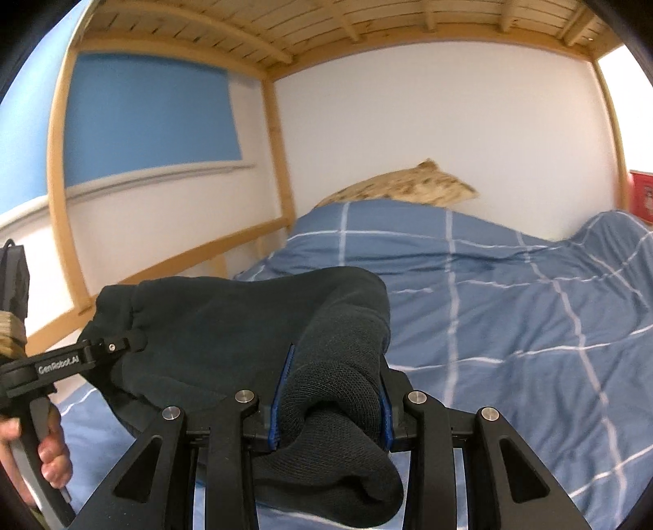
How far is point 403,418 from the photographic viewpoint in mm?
70

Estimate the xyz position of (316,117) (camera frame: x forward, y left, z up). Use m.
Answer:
(1.110, 0.068, 0.850)

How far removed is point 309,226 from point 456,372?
0.648 metres

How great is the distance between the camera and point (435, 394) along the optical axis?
12.91 inches

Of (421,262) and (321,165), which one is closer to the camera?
(421,262)

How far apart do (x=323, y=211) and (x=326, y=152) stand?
548 mm

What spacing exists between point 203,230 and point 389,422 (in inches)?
41.89

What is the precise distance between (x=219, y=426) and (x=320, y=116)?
1.368m

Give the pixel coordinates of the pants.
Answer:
[229, 326]

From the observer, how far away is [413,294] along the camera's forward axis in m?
0.603

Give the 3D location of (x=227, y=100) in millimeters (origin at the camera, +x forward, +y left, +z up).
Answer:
(950, 511, 906)

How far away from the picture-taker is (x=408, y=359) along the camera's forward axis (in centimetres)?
41.0

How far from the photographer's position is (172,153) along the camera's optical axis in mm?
747

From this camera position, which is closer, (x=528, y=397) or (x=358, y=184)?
(x=528, y=397)

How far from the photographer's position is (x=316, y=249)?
31.56 inches

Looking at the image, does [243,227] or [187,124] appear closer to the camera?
[187,124]

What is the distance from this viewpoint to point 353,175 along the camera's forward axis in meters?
1.158

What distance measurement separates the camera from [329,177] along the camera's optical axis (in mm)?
1213
